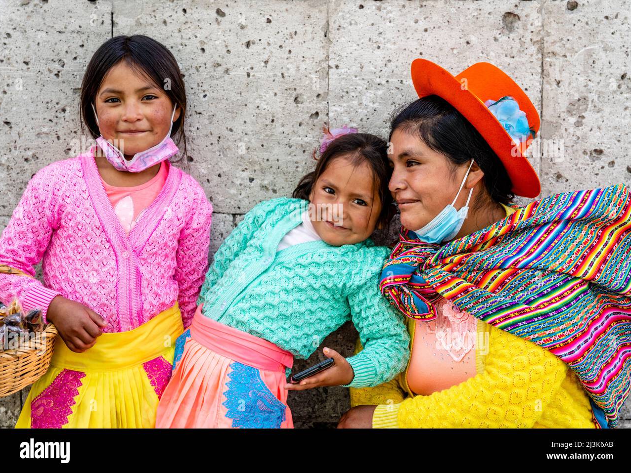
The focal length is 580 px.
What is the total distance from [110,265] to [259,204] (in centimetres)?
80

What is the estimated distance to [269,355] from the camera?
2.69 metres

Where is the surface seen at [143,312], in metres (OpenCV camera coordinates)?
(-0.82, 0.36, 2.76)

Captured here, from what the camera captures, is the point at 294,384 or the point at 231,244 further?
the point at 231,244

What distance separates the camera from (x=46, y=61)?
10.3 feet

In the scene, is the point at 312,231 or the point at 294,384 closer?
the point at 294,384

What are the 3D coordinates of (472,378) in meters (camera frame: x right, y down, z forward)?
(0.69, 0.63, 2.56)

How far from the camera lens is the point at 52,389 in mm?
2701

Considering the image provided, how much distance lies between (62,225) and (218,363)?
0.98m

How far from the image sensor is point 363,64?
10.5 ft

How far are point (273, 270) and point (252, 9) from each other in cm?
147

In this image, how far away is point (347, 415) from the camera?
2.90m

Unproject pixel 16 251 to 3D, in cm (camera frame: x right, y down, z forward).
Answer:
(-138, 7, 266)

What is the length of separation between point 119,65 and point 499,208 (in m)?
1.95

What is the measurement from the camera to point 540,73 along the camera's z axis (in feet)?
10.5

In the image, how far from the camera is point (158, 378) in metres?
2.78

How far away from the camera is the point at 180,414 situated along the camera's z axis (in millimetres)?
2642

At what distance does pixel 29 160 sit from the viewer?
3.19 m

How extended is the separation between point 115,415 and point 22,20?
7.06 ft

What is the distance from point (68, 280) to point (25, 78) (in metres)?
1.23
